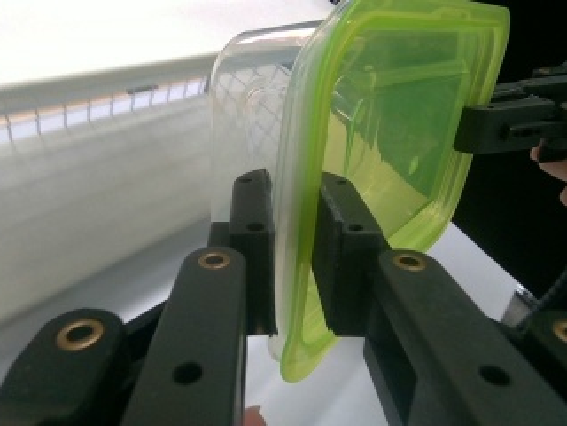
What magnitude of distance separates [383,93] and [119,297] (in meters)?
0.263

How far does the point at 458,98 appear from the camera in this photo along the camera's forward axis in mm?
195

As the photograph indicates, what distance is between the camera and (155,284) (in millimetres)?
337

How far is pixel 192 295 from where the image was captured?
0.065 meters

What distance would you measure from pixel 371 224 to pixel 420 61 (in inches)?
4.75

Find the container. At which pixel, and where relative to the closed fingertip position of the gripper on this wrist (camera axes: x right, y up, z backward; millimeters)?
(394, 114), offset (53, 42, -78)

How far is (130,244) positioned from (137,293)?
0.044 m

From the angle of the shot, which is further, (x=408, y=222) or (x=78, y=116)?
(x=78, y=116)

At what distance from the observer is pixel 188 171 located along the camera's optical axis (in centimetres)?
41.1

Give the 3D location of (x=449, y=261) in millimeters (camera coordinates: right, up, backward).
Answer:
(221, -65, -524)

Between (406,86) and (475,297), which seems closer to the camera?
(406,86)

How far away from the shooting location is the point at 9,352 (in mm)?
261

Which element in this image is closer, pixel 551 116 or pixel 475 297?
pixel 551 116

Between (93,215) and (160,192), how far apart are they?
6.9 centimetres

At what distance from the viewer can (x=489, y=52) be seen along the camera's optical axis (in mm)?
187

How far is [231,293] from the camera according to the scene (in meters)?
0.065

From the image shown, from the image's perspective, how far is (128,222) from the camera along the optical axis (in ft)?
1.134

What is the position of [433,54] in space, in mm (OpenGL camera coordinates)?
(67, 71, -176)
